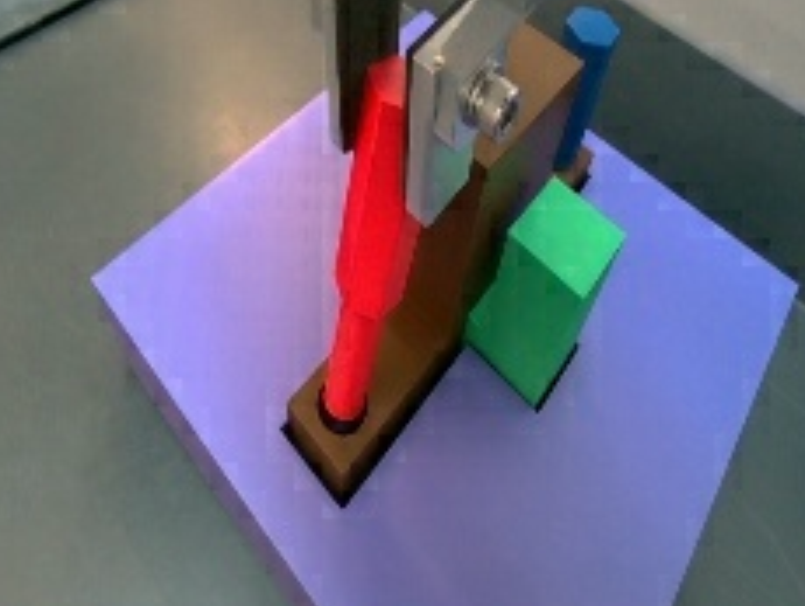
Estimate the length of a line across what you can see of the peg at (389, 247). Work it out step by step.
Actual size ≈ 2.2 cm
Edges: (342, 241), (415, 251)
Size in pixels = √((415 - 342)² + (251 - 241)²) = 74 px
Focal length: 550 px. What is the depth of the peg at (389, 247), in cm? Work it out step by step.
Depth = focal length × actual size / size in pixels = 550 × 2.2 / 74 = 16.4 cm
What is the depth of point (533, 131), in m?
0.180
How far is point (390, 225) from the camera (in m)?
0.155
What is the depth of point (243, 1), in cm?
43.0
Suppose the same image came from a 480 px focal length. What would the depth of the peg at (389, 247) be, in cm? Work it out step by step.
Depth = focal length × actual size / size in pixels = 480 × 2.2 / 74 = 14.3 cm
